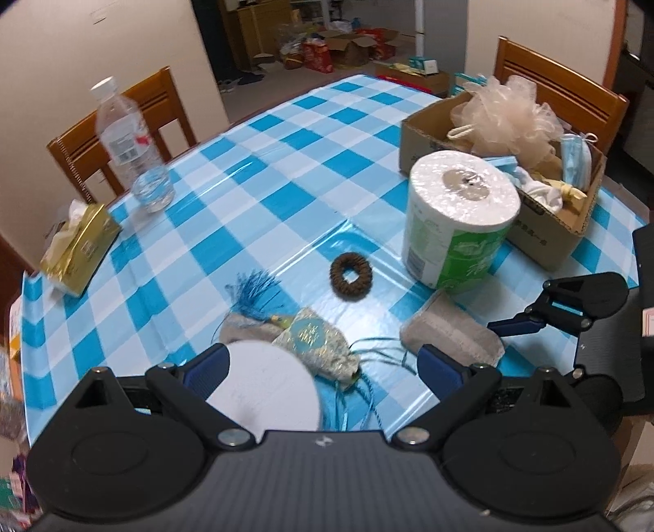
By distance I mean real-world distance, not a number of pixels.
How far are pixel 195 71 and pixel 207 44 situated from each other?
6.533ft

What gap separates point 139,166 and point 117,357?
0.836 ft

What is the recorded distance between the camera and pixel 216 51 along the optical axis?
2.854 meters

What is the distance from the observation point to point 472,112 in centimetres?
34.8

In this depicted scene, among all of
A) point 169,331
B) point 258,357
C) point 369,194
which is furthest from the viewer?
point 369,194

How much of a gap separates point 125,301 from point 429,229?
358 millimetres

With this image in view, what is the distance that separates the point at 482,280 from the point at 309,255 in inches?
7.45

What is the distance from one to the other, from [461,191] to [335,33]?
3.532 meters

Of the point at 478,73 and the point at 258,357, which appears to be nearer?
the point at 258,357

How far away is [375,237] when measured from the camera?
33.7 cm

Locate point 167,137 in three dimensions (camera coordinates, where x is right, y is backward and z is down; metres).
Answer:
(-1.047, -1.699, -0.922)

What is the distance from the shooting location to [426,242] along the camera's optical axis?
0.251 meters

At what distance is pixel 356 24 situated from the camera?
3316 mm

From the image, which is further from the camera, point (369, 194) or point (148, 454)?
point (369, 194)

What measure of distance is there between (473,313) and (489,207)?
0.352 ft

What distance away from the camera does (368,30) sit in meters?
2.695

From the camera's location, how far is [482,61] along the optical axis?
1.321m

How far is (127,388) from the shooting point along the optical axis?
0.080 meters

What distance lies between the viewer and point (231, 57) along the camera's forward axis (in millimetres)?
3025

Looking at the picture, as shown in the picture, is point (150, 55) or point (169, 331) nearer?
point (169, 331)

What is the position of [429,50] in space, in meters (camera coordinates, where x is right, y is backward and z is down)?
(0.795, -1.728, -1.688)

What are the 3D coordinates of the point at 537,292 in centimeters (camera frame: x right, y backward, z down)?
(23.3, -27.2, 1.8)

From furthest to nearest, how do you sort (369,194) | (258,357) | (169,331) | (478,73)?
1. (478,73)
2. (369,194)
3. (169,331)
4. (258,357)
